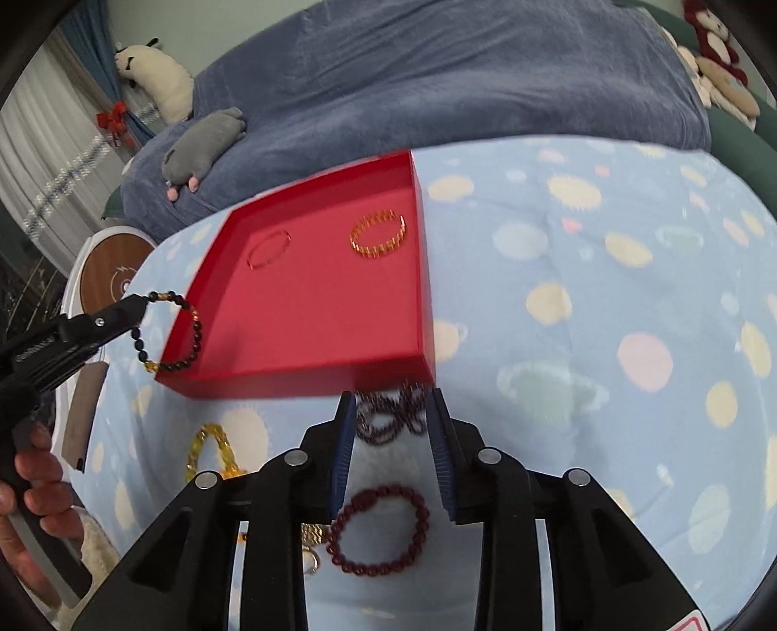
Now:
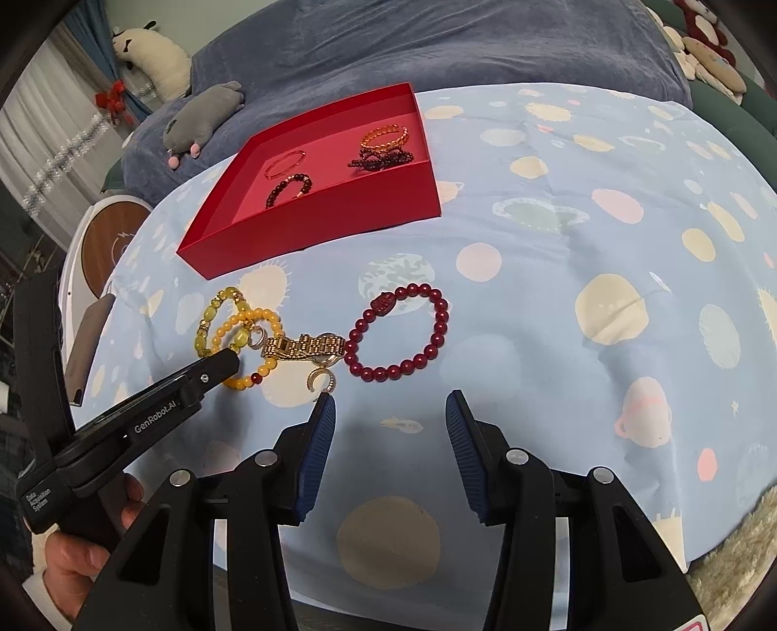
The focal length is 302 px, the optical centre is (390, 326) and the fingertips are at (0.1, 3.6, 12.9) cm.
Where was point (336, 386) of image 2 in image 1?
[320, 568]
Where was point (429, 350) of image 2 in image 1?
[406, 558]
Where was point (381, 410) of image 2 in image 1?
[360, 599]
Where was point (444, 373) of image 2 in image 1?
[418, 579]
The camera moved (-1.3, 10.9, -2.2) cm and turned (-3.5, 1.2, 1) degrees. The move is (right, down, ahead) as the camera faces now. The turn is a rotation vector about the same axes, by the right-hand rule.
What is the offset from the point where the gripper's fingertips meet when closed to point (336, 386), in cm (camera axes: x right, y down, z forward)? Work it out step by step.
Same point in image 1: (320, 568)
Lens distortion: too large to triangulate
Depth ≈ 17.1 cm
Right of the camera = (x − centre x) × depth ÷ focal length = (336 − 390) × 17.1 ÷ 302 = -3.1 cm
Down from the camera = (y − centre y) × depth ÷ focal length = (386 − 326) × 17.1 ÷ 302 = 3.4 cm
Offset = (right, down, depth) − fingertips = (-3.1, 3.4, 17.1) − (0.1, 3.6, 12.9) = (-3.2, -0.2, 4.2) cm
Between the fingers? no
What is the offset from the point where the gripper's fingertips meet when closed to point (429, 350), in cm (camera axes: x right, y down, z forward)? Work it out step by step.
Same point in image 1: (406, 558)
Lens distortion: too large to triangulate
Depth ≈ 16.3 cm
Right of the camera = (x − centre x) × depth ÷ focal length = (429 − 390) × 16.3 ÷ 302 = 2.1 cm
Down from the camera = (y − centre y) × depth ÷ focal length = (350 − 326) × 16.3 ÷ 302 = 1.3 cm
Offset = (right, down, depth) − fingertips = (2.1, 1.3, 16.3) − (0.1, 3.6, 12.9) = (2.0, -2.3, 3.4) cm
Between the fingers? no
